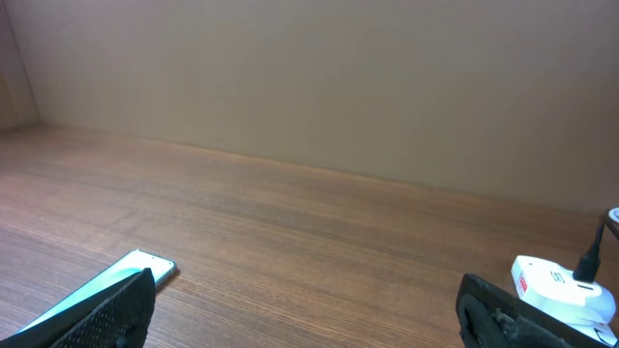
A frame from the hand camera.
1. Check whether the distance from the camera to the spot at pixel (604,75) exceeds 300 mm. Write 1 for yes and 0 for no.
1
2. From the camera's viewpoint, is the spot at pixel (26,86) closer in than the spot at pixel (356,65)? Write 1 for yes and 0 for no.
0
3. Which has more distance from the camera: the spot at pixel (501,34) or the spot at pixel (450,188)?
spot at pixel (450,188)
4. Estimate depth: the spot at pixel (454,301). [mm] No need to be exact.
340
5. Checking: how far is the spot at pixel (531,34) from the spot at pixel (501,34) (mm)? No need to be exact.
40
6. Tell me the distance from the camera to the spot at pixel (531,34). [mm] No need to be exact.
466
